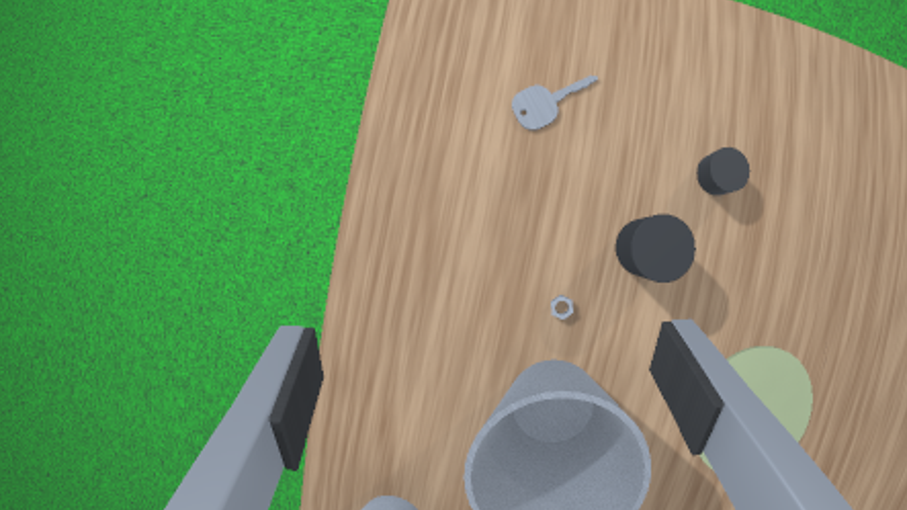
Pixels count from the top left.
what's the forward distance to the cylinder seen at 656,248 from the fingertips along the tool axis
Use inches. around 5.3 in
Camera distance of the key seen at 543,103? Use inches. around 11.3 in
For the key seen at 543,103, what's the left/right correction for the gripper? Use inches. right by 2.1 in
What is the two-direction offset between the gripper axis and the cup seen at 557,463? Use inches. right by 2.3 in and down by 6.7 in
